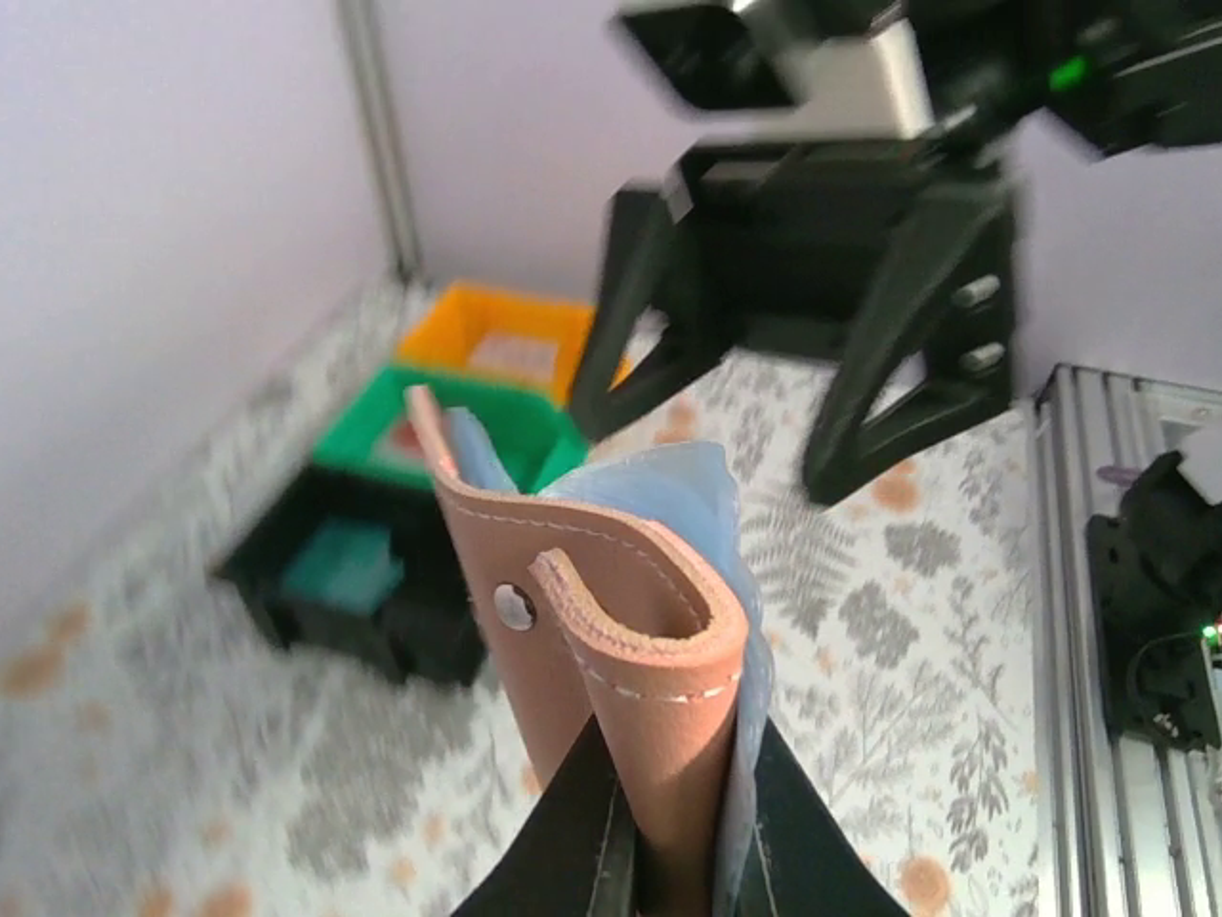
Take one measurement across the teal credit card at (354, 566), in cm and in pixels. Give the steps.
Actual size: about 7.6 cm
Edges: (301, 551), (400, 580)
Apparent size = sqrt((400 - 301)^2 + (580 - 551)^2) = 103 px
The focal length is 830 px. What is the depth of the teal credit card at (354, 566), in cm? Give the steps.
Depth = focal length * actual size / apparent size = 830 * 7.6 / 103 = 61.2 cm
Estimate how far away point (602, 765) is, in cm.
7.5
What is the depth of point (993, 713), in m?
0.561
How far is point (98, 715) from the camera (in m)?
0.541
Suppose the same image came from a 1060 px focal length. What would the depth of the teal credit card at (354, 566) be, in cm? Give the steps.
Depth = focal length * actual size / apparent size = 1060 * 7.6 / 103 = 78.2 cm
